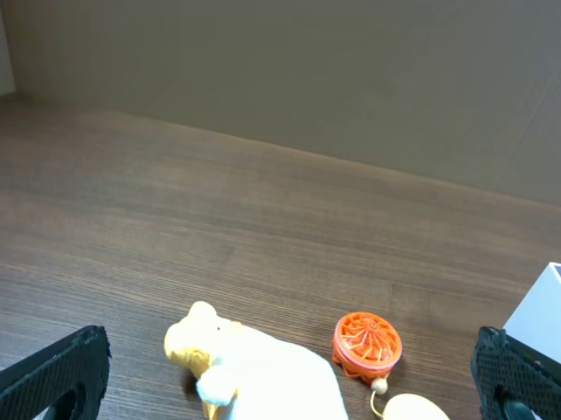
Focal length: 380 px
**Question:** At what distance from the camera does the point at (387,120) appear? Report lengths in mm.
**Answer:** 578

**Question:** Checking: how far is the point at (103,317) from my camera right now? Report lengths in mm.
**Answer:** 298

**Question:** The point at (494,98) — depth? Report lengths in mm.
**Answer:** 534

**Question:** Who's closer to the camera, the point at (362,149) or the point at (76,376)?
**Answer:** point at (76,376)

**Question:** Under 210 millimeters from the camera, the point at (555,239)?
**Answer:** No

